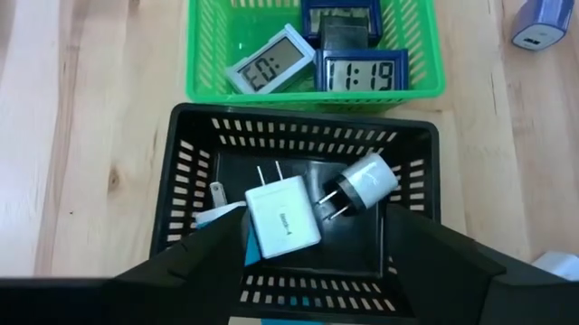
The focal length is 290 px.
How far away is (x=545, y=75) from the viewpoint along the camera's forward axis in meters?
0.238

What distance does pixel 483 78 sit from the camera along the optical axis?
236 millimetres

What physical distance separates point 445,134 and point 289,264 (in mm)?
154

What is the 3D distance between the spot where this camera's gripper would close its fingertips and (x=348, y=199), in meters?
0.081

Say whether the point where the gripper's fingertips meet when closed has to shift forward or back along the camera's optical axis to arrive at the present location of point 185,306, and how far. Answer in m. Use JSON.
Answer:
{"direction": "back", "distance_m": 0.051}

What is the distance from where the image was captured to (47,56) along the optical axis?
22.6 cm

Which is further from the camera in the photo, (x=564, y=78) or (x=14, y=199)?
(x=564, y=78)

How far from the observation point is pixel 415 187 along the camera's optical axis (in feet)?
0.585

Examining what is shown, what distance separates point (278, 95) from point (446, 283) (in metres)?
0.126

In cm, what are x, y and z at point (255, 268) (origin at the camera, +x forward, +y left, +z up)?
(20.0, 2.5, -7.1)

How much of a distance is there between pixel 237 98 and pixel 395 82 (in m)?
0.106

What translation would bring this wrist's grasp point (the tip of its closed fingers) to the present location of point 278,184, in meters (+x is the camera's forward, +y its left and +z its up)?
(0.075, 0.019, 0.007)

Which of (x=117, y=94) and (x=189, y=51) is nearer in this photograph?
(x=189, y=51)

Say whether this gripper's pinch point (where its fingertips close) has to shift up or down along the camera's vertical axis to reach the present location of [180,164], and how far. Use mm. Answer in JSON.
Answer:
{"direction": "up", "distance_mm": 19}

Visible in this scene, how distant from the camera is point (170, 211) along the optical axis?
0.532 ft

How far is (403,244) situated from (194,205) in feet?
0.449

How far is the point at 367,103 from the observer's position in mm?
179

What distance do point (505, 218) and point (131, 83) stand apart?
301mm

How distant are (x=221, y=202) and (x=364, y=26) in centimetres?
15.9

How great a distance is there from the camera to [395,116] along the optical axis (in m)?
0.226

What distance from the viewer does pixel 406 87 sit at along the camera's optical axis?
0.636ft

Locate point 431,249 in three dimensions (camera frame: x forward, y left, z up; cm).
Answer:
(7.6, -3.6, -2.2)

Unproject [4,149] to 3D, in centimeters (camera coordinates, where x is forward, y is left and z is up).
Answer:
(21.2, 21.0, 1.2)

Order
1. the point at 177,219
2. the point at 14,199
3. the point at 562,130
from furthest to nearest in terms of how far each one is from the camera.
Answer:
the point at 562,130 > the point at 14,199 > the point at 177,219

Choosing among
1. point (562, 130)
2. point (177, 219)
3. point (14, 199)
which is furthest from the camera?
point (562, 130)

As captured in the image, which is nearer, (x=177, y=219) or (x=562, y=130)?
(x=177, y=219)

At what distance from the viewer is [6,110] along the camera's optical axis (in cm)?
21.7
